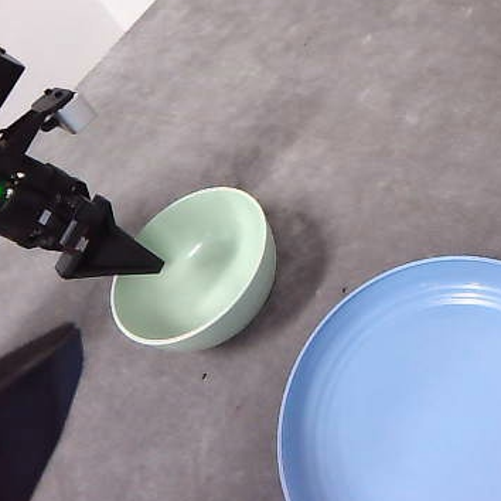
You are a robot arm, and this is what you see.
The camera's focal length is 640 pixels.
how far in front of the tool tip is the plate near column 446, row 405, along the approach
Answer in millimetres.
~200 mm
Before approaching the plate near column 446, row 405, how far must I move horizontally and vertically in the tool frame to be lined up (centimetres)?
Right by 7.6 cm and down by 18.2 cm
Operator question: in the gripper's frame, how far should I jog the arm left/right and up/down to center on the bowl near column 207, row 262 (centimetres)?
Left by 9.1 cm and down by 17.9 cm
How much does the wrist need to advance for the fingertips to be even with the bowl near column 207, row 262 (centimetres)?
~37.3 cm
